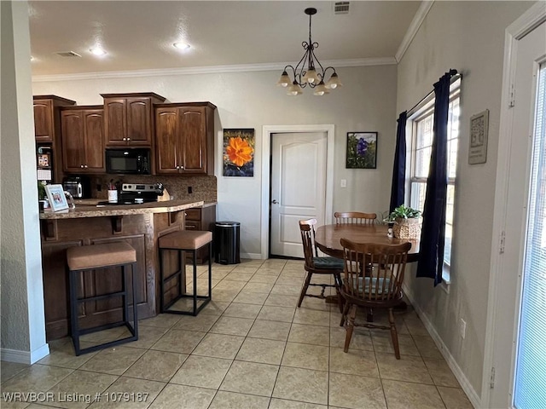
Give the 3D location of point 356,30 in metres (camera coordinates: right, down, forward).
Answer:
(0.93, -1.95, 3.51)

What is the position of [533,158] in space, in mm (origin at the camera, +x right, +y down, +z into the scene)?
(1175, -206, 1416)

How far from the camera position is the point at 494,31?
5.64 ft

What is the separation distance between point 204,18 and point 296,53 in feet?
4.57

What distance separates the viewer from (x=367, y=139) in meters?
4.52

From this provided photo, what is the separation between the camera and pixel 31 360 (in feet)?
7.25

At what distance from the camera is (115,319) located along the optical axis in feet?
9.29

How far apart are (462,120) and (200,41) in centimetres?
313

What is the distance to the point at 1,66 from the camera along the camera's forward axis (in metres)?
2.04

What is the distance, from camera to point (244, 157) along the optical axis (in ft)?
16.1

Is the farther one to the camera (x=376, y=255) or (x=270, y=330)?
(x=270, y=330)

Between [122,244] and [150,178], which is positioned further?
[150,178]

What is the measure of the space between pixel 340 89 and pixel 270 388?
394cm

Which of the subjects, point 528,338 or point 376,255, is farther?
point 376,255

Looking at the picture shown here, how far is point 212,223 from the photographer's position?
16.0 feet

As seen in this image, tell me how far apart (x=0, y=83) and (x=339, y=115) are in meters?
3.77

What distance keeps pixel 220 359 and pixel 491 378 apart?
5.53 feet

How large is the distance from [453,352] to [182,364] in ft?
6.24

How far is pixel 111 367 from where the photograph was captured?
2.18m

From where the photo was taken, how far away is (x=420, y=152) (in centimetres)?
346

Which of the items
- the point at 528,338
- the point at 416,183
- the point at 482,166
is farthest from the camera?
the point at 416,183

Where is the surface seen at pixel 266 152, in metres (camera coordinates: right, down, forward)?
(-0.10, -0.81, 4.83)

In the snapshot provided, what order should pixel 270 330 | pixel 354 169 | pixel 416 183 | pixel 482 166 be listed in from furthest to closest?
pixel 354 169 → pixel 416 183 → pixel 270 330 → pixel 482 166
